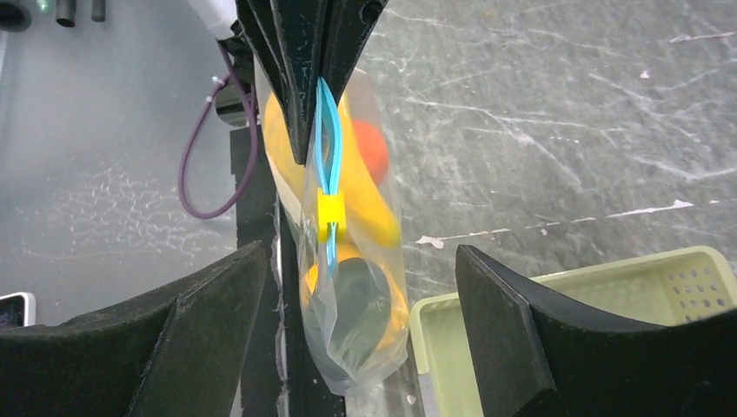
Relative to the camera, the spot at pixel (299, 72) sits at a depth of 14.6 centimetres.
The spot at pixel (458, 341) has a depth from the camera of 42.0 centimetres.
The spot at pixel (502, 83) lies at roughly 50.7 centimetres from the camera.
Along the camera's viewing axis, the spot at pixel (448, 208) is 46.5 centimetres out.
From the viewpoint of this photo, the spot at pixel (418, 363) is 34.1 centimetres away.
The distance from the camera to the spot at pixel (100, 259) is 48.7 centimetres.
The 3D distance between the spot at pixel (448, 208) and the spot at pixel (418, 363) comes to 19.4 centimetres.
